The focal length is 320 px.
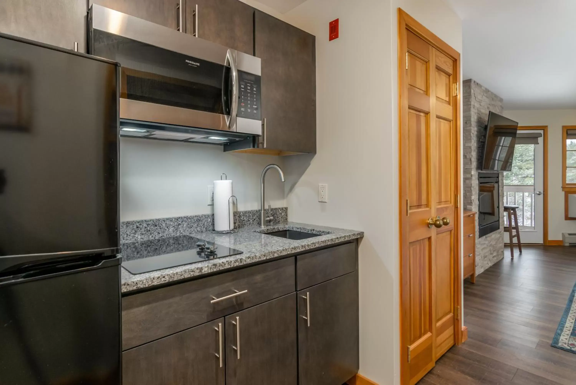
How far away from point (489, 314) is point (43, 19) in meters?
3.71

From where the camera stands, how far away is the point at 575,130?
5957 mm

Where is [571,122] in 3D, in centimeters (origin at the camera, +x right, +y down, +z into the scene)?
(533, -131, 595)

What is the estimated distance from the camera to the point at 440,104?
2164mm

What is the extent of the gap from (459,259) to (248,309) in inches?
70.7

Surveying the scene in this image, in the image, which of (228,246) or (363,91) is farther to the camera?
(363,91)

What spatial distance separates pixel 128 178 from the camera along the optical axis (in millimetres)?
1606

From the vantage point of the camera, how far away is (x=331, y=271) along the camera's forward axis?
1694mm

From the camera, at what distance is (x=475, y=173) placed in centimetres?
423

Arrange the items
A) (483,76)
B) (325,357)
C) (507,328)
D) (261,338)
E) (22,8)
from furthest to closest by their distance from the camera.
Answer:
1. (483,76)
2. (507,328)
3. (325,357)
4. (261,338)
5. (22,8)

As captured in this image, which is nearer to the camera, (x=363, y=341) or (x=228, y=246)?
(x=228, y=246)

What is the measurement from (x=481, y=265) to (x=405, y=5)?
3.73 m

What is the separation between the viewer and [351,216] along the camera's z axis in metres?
1.92

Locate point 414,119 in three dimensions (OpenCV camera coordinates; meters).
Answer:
(0.76, -0.44, 1.90)

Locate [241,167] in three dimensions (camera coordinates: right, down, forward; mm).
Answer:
(-312, -166, 2121)

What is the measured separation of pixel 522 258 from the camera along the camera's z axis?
199 inches

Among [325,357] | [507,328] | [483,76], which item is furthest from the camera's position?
[483,76]

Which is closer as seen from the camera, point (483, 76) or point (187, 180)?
point (187, 180)

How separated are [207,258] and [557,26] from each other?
11.0ft

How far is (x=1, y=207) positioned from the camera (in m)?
0.65

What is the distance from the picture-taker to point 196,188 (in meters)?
1.88

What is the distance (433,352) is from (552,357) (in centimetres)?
92

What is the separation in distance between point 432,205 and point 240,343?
1457 mm
